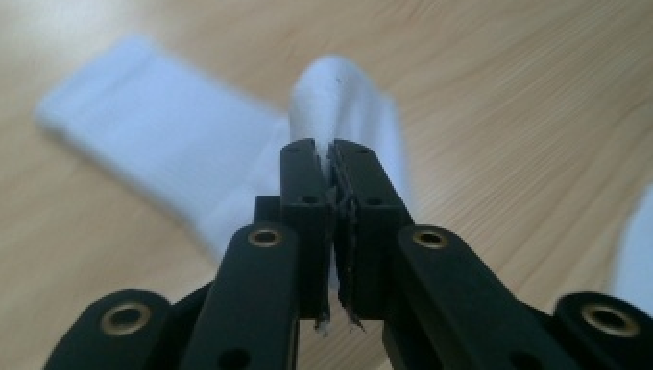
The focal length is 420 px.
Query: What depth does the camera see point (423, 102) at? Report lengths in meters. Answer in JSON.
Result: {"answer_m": 0.231}
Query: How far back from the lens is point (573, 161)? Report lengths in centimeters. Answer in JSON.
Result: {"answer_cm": 22.2}
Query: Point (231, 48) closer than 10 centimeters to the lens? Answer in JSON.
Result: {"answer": false}
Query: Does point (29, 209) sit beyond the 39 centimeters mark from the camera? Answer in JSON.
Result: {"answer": false}
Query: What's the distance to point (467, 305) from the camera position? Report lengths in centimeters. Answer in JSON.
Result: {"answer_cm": 6.2}
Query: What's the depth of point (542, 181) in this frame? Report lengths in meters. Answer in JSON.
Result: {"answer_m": 0.213}
